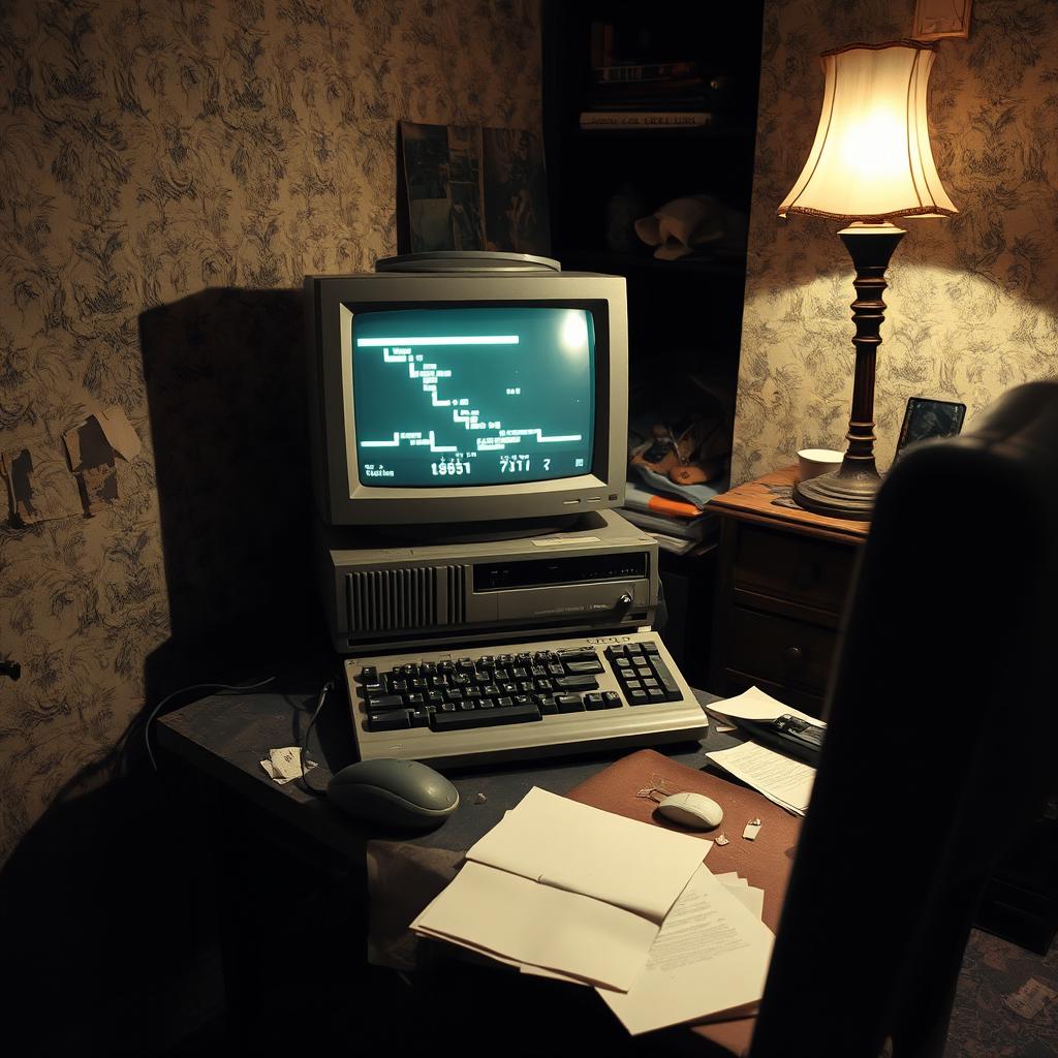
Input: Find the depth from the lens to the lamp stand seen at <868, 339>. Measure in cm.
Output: 196.6 centimeters
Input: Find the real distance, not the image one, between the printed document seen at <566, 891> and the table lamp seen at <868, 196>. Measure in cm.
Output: 95.0 centimeters
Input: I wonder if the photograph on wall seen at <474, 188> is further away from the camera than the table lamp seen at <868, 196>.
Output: Yes
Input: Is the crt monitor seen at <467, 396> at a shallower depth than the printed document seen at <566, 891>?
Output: No
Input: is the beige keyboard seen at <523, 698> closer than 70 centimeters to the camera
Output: No
